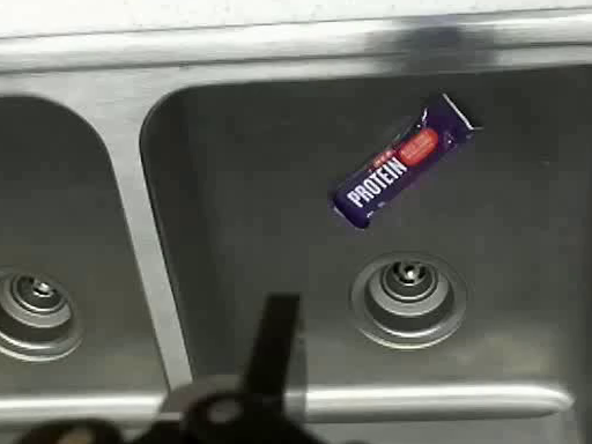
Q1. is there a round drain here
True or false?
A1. true

